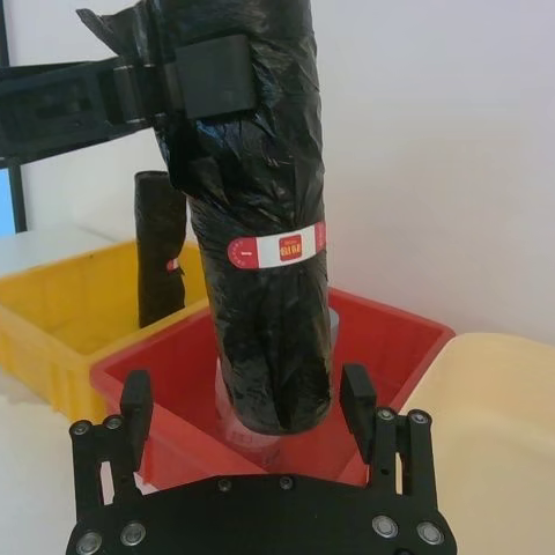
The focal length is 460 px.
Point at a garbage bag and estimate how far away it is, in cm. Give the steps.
Position in the image: (161, 216)
Opposite edges: (138, 249), (182, 249)
Apparent size = 182 - 138 = 44 px
Real size ~ 4.3 cm
Depth = focal length * real size / apparent size = 460 * 4.3 / 44 = 45.0 cm
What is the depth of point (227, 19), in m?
0.12
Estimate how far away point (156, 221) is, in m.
0.42
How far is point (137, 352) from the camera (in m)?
0.32
